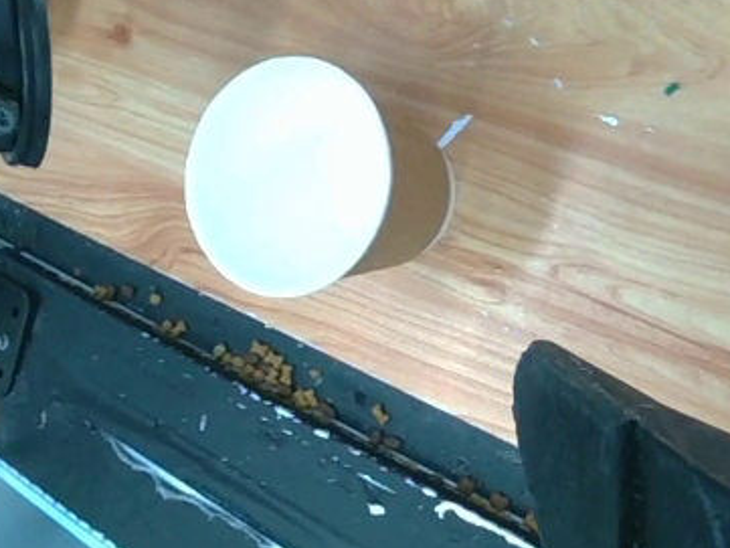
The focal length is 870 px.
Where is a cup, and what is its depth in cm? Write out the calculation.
Position in the image: (316, 187)
Edge pixels: (235, 282), (376, 105)
Apparent size = sqrt((376 - 235)**2 + (282 - 105)**2) = 226 px
Actual size ~ 8.4 cm
Distance from the camera = focal length * actual size / apparent size = 870 * 8.4 / 226 = 32.3 cm
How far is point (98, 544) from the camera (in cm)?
49.0
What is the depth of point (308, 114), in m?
0.313
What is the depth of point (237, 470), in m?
0.439
